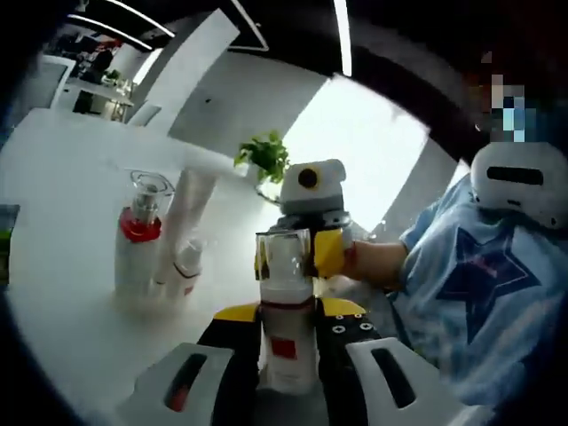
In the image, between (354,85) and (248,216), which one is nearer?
(248,216)

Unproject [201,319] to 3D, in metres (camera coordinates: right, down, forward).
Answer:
(-0.120, 0.148, 0.214)

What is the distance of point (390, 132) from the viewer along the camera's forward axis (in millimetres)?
2367

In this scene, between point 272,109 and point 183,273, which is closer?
point 183,273

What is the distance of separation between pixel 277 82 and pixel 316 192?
127.64 inches

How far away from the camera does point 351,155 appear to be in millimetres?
2554

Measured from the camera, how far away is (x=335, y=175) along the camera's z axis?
8.61 inches

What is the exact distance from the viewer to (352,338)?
6.1 centimetres

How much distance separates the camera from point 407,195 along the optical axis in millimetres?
2449

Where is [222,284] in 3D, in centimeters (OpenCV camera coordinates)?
(-11.6, 12.7, 30.6)

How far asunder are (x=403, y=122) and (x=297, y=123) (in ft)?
5.551

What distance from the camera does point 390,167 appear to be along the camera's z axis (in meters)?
2.437

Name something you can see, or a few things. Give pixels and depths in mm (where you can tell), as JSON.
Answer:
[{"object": "pump bottle", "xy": [138, 240], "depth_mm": 119}, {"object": "tube", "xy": [191, 222], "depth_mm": 181}, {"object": "plant", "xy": [264, 160], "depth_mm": 1149}, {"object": "table", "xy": [62, 231]}, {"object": "small bottle", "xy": [186, 266], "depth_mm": 171}]

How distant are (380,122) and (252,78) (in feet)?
7.544

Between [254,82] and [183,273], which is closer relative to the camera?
[183,273]

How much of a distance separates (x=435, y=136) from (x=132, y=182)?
3555 mm

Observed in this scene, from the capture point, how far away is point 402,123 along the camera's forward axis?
2.293 metres

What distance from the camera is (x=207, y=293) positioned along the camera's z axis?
26.5 cm
